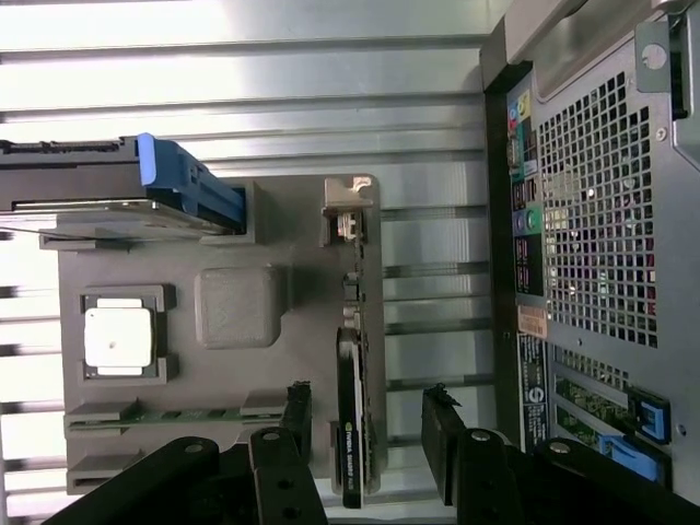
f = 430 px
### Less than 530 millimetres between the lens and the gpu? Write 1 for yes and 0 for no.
1

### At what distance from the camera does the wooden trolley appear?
There isn't a wooden trolley in this view.

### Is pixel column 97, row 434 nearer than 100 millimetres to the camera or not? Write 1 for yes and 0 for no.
0

